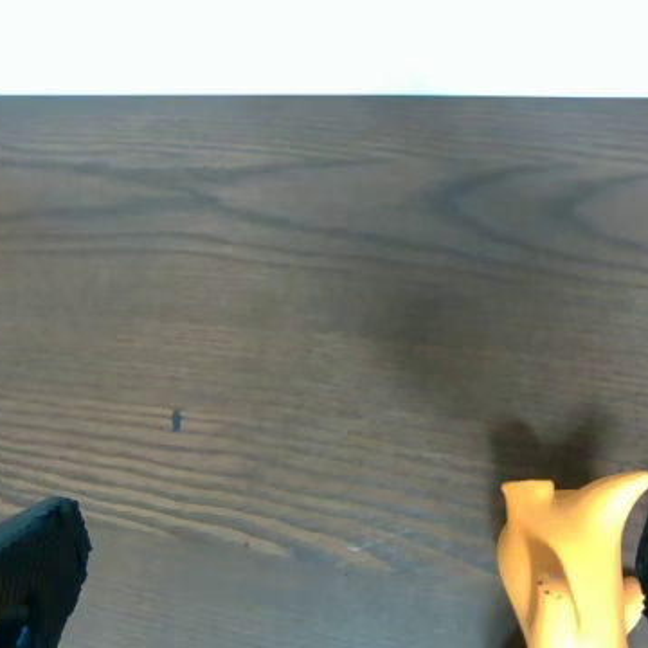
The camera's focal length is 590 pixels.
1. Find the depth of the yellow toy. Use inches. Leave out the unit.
10.1
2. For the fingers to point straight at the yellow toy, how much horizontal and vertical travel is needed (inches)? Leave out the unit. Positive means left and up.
(-3.9, -6.0)
